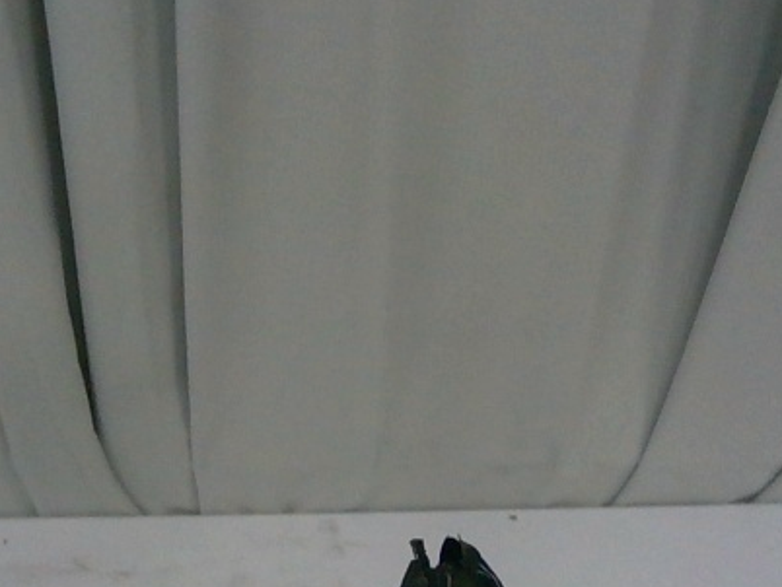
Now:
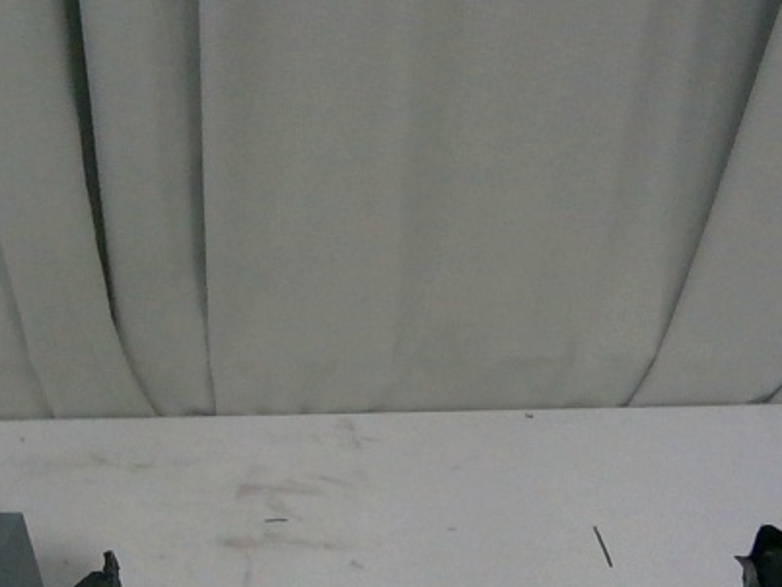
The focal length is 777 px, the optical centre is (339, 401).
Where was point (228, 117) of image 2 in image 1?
[209, 246]
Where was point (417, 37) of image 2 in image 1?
[397, 171]
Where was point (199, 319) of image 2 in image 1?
[182, 428]
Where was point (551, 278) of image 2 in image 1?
[534, 391]
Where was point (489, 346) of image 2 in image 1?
[472, 453]
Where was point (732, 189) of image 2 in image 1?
[713, 311]
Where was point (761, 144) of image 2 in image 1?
[741, 270]
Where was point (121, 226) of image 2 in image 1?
[103, 345]
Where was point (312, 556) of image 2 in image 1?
out of view
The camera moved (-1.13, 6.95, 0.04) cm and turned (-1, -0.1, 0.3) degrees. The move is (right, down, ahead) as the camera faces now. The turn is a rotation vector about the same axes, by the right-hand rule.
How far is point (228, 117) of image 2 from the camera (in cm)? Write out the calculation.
Same point in image 1: (209, 246)
Lens distortion: small
With the camera's turn undone = (209, 246) rotated by (1, 0.1, -0.3) degrees = (209, 233)
Parallax in y = 233 − 117 = 116 px
Pixels from centre = 233 − 401 = -168 px
Depth = (focal length × move down − pixels from centre × move ahead) / parallax = (777 × 6.95 − (-168) × 0.04) / 116 = (5400.15 − (-6.72)) / 116 = 5406.87 / 116 = 46.6 cm
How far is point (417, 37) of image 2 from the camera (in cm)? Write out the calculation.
Same point in image 1: (397, 171)
Lens distortion: small
With the camera's turn undone = (397, 171) rotated by (1, 0.1, -0.3) degrees = (397, 156)
Parallax in y = 156 − 37 = 119 px
Pixels from centre = 156 − 401 = -245 px
Depth = (focal length × move down − pixels from centre × move ahead) / parallax = (777 × 6.95 − (-245) × 0.04) / 119 = (5400.15 − (-9.8)) / 119 = 5409.95 / 119 = 45.5 cm
